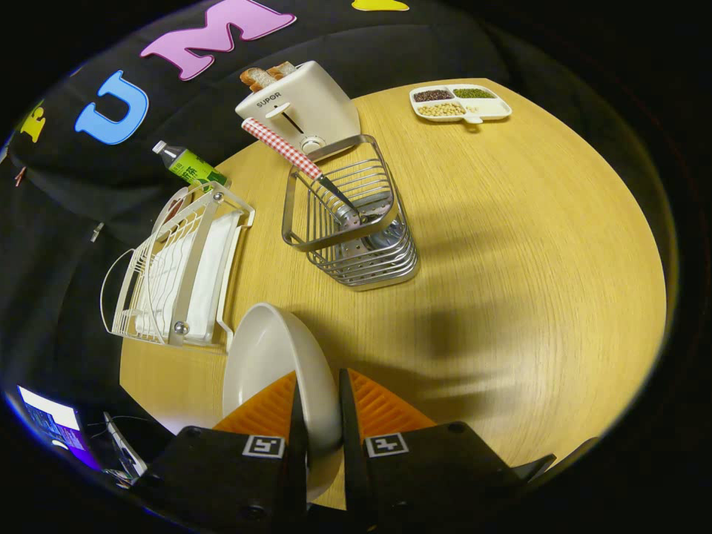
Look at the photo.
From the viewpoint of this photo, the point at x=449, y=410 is 15cm away.
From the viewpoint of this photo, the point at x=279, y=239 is 31cm away.
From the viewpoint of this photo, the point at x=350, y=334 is 21cm away.
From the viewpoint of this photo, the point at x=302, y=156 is 17cm away.
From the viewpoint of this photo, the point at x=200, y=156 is 60cm away.
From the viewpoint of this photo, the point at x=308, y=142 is 29cm away.
